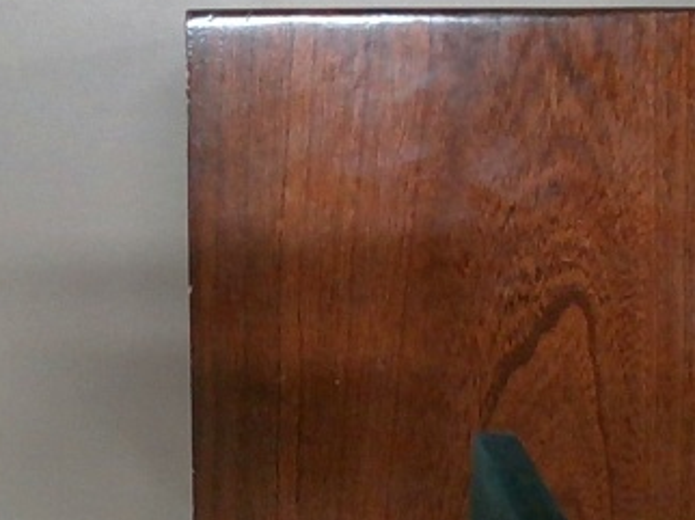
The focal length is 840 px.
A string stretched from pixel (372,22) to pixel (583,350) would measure 6.3 inches.
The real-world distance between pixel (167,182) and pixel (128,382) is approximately 5.4 inches.
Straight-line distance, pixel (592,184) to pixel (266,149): 5.2 inches.
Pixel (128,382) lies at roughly 21.7 inches from the camera.
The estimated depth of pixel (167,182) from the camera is 20.8 inches.
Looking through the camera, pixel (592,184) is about 13.7 inches away.
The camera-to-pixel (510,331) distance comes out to 14.1 inches.
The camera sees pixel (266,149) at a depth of 13.0 inches.
